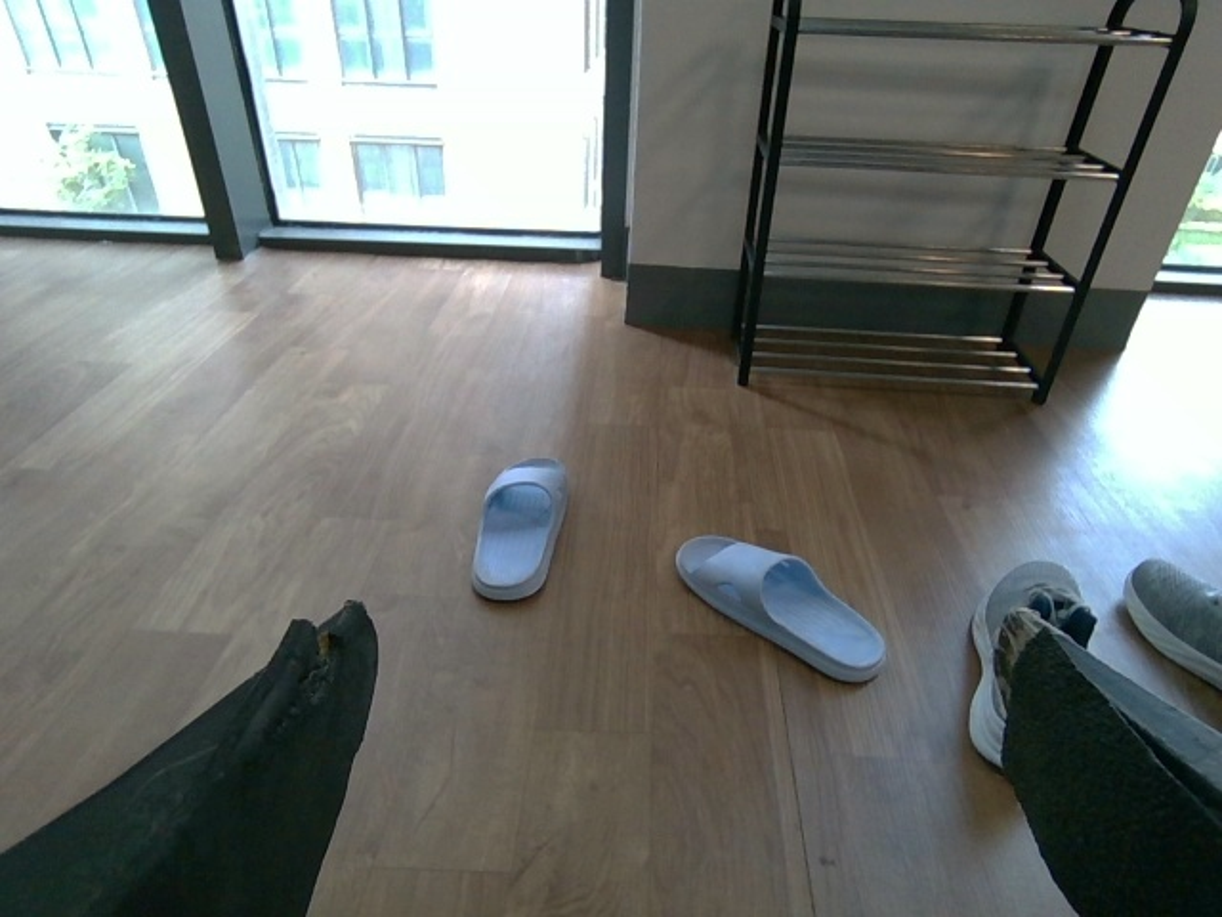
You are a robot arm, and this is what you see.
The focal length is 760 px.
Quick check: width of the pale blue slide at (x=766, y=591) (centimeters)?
Around 9cm.
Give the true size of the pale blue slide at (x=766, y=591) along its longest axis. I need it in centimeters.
Around 23cm.
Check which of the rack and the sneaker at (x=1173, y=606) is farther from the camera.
The rack.
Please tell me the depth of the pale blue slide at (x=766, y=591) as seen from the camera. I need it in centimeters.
Around 76cm.
